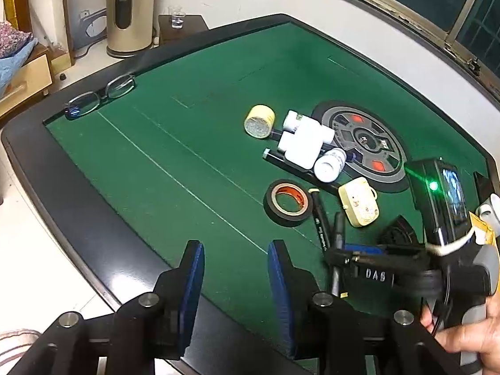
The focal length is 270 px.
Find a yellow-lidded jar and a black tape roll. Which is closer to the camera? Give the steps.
Yellow-lidded jar: at (259, 121), depth ≈ 38.0 cm
Black tape roll: at (288, 202), depth ≈ 34.2 cm
Comparison: 34.2 < 38.0
Closer to the camera: black tape roll
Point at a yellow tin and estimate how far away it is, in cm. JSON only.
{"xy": [357, 202], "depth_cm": 32.6}
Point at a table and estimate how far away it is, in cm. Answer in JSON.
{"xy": [169, 170], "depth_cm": 33.4}
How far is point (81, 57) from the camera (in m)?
1.679
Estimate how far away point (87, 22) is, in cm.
155.8
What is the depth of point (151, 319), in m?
0.070
